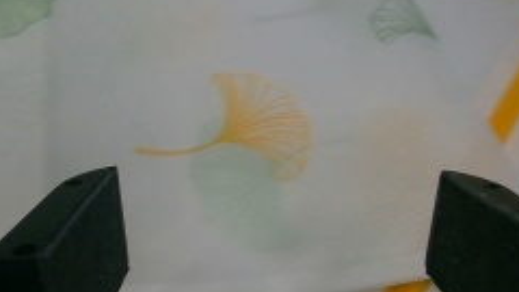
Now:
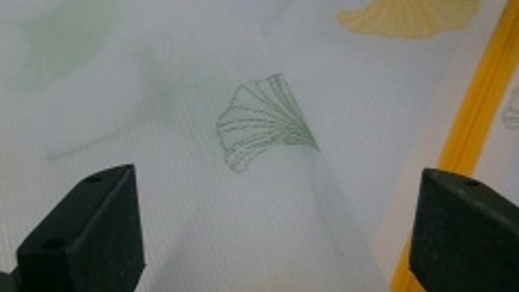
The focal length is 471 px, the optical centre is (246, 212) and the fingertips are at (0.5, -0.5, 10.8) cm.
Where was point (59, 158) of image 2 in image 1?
[260, 22]
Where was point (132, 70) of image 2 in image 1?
out of view
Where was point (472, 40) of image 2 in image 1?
out of view
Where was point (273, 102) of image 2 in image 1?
[409, 10]
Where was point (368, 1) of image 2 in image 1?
out of view
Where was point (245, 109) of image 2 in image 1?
[391, 11]
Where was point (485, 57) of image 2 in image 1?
out of view
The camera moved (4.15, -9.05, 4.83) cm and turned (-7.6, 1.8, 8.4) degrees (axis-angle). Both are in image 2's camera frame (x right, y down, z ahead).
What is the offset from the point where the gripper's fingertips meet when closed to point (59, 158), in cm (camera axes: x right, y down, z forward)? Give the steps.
In image 1: (260, 22)
Lens distortion: small
Without the rotation = (260, 22) rotated by (7.6, -1.8, -8.4) degrees = (211, -54)
Shift in y = -54 − 158 = -212 px
Pixels from centre = -54 − 212 = -266 px
Depth = (focal length × move down − pixels from centre × move ahead) / shift = (471 × (-9.05) − (-266) × 4.83) / (-212) = (-4262.55 − (-1284.78)) / (-212) = -2977.77 / (-212) = 14.0 cm
Right of the camera = (x − centre x) × depth / focal length = (59 − 246) × 14.0 / 471 = -5.6 cm
Down from the camera = (y − centre y) × depth / focal length = (158 − 212) × 14.0 / 471 = -1.6 cm
Offset = (right, down, depth) − fingertips = (-5.6, -1.6, 14.0) − (0.5, -0.5, 10.8) = (-6.1, -1.1, 3.2) cm
Is that point where the fingertips would close? no
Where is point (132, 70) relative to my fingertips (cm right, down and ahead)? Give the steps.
In image 1: out of view, so can't triangulate
Depth by eye ≈ 15.3 cm
Right of the camera = (x − centre x) × depth / focal length = (132 − 246) × 15.3 / 471 = -3.7 cm
Down from the camera = (y − centre y) × depth / focal length = (70 − 212) × 15.3 / 471 = -4.6 cm
Offset = (right, down, depth) − fingertips = (-3.7, -4.6, 15.3) − (0.5, -0.5, 10.8) = (-4.2, -4.1, 4.5) cm
Is that point where the fingertips would close? no
